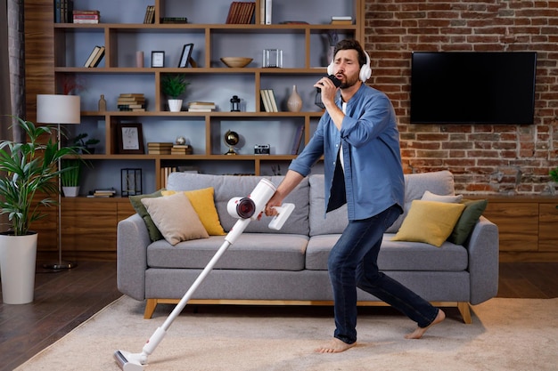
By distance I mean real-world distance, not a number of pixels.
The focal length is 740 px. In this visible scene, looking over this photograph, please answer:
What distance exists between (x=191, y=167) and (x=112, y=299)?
2064mm

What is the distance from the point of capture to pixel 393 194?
3359 mm

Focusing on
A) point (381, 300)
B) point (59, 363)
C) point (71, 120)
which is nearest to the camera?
point (59, 363)

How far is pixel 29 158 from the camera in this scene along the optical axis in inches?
245

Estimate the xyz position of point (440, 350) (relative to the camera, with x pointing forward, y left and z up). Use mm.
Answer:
(3574, -782, -801)

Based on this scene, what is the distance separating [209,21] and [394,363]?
4.03m

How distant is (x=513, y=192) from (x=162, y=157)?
10.3 feet

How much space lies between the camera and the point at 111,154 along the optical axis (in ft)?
20.7

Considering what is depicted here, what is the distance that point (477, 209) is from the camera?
419 cm

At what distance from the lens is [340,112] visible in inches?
128

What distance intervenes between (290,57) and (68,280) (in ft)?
8.93

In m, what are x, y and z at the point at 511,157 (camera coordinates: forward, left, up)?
(6.63, -2.08, 0.25)

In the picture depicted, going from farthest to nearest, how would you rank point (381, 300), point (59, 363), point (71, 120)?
point (71, 120)
point (381, 300)
point (59, 363)

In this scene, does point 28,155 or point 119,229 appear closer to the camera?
point 119,229

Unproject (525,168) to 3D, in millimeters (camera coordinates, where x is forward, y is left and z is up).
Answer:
(6637, -2211, 152)

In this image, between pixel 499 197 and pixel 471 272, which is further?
pixel 499 197

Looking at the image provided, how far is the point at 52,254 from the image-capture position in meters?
6.14

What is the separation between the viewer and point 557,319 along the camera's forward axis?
422cm

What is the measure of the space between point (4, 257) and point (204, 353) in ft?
5.45

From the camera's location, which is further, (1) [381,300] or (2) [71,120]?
(2) [71,120]

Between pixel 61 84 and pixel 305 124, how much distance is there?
213 cm

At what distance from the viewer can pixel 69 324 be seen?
4039 mm

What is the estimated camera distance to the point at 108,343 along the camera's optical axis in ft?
12.0
